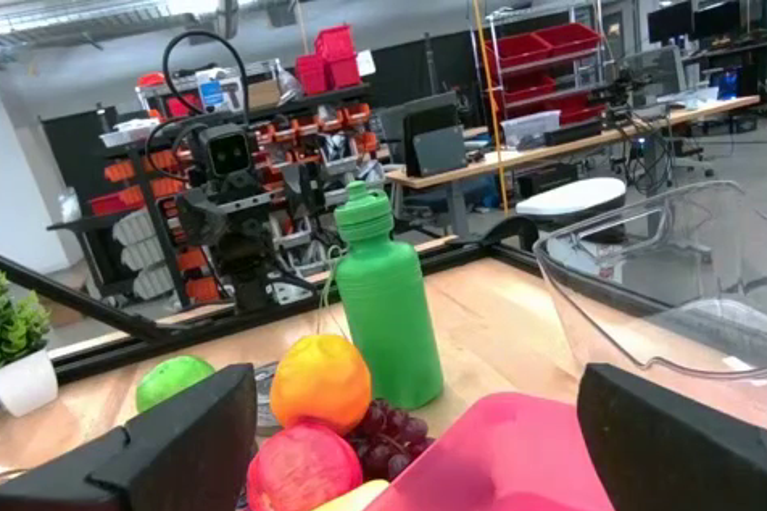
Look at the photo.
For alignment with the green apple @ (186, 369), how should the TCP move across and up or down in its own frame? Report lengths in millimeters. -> Left by 172 mm; down by 170 mm
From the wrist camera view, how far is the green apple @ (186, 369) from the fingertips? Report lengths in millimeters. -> About 399 mm
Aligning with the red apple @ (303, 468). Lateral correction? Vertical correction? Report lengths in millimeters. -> Left by 47 mm; down by 146 mm
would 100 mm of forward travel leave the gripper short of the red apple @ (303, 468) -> Yes
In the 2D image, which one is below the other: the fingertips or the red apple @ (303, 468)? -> The red apple @ (303, 468)
